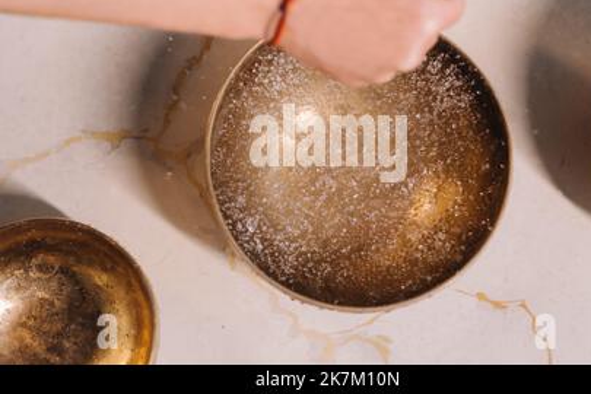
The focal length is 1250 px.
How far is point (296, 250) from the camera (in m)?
0.770
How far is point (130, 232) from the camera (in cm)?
78.5
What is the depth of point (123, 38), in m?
0.783
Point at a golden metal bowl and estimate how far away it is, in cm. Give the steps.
Pixel: (355, 197)
Opposite edges: (209, 180), (507, 177)
Apparent size = sqrt((507 - 209)^2 + (180 - 177)^2) = 298 px
True size ≈ 18.4 cm
Depth = focal length * true size / apparent size = 1250 * 18.4 / 298 = 77.2 cm
